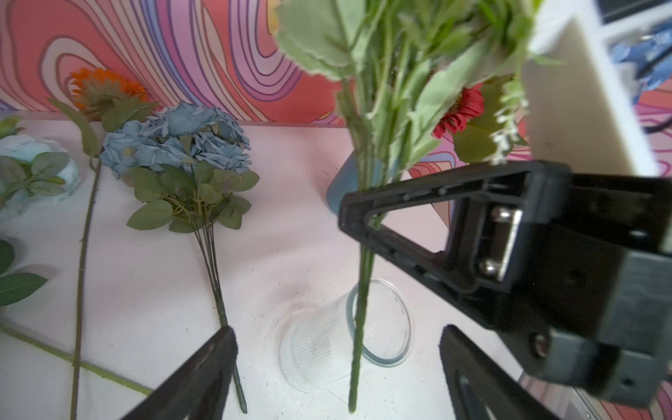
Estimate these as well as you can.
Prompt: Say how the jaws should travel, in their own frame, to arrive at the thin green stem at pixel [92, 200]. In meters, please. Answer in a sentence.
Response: Move 0.343 m to the left, 0.053 m down and 0.242 m forward.

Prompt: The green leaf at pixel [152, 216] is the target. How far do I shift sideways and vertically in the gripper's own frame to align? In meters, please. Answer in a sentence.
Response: To line the gripper up with the green leaf at pixel [152, 216] in its own frame, it should move 0.249 m to the left and 0.067 m down.

